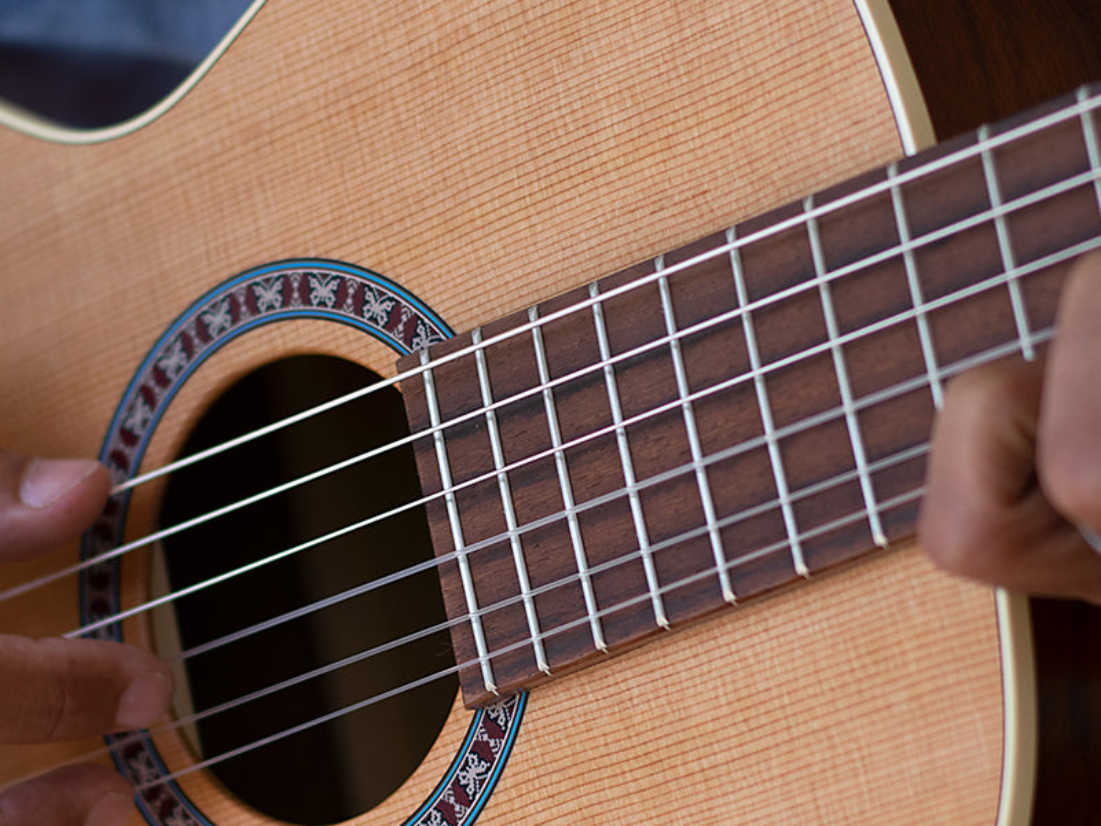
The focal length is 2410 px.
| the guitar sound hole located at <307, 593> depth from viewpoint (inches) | 17 |
